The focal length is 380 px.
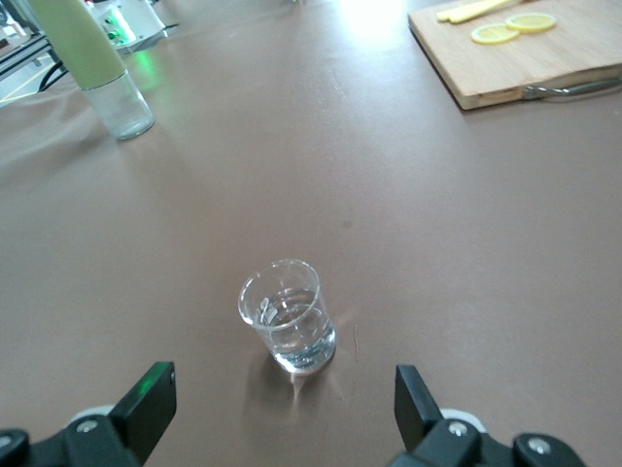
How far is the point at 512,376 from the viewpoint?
0.687 ft

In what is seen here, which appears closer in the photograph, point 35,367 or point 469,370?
point 469,370

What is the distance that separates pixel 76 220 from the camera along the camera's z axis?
0.44 metres

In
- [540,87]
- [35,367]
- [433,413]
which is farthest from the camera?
[540,87]

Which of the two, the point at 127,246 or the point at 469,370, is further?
the point at 127,246

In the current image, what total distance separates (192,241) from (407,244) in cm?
20.2

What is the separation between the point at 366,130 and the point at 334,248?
0.593ft

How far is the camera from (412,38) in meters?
0.59

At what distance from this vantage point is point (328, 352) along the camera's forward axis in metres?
0.24

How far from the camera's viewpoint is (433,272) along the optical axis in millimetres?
271

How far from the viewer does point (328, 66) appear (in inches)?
23.26

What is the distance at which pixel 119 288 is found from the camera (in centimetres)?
34.0

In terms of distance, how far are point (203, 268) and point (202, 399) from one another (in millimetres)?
120

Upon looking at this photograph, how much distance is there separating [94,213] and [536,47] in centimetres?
56.0

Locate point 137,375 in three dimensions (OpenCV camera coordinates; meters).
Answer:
(-0.127, 0.101, 0.270)

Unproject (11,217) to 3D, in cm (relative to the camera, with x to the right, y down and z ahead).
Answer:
(-39.5, -2.3, 48.6)

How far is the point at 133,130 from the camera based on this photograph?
1.884 ft
